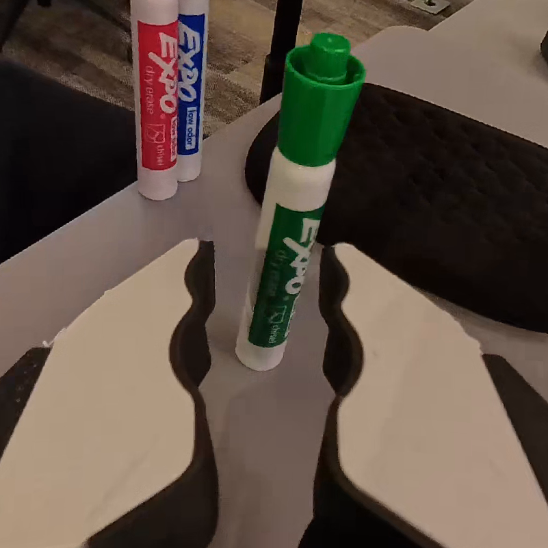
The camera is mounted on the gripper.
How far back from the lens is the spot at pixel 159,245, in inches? 9.5 inches
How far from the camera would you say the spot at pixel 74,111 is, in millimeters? 375 millimeters
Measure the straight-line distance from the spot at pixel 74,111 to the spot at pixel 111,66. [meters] 1.431 meters
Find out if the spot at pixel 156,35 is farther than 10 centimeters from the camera yes
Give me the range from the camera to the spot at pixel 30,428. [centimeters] 7.5 centimeters
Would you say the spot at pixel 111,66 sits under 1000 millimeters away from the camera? no
